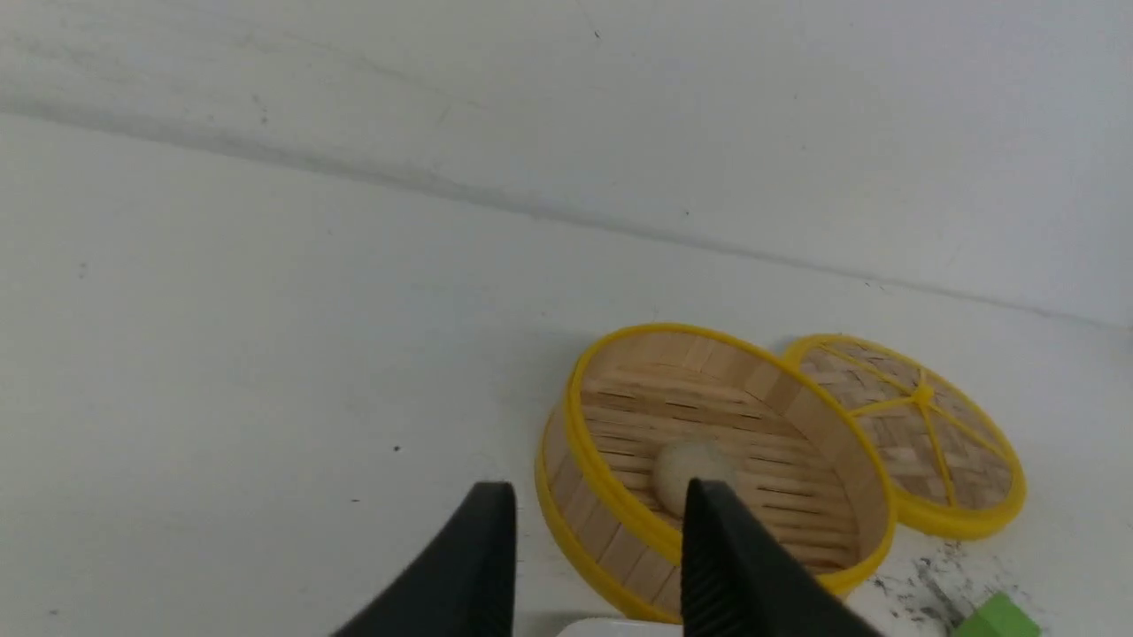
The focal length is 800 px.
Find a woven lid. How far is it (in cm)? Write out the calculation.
Position in the image: (945, 452)
Edges: (853, 338), (990, 534)
Size in the image = √((990 − 853)² + (534 − 338)²) = 239 px
Real size ≈ 20.9 cm
Distance = focal length × real size ÷ size in the image = 800 × 20.9 ÷ 239 = 70.0 cm
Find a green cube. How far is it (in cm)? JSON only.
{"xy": [1001, 613], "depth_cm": 50.6}
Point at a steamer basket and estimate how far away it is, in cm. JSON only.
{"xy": [670, 383], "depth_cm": 59.5}
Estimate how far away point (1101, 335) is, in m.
1.023
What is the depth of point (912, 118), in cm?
80.2
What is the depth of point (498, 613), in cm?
10.0
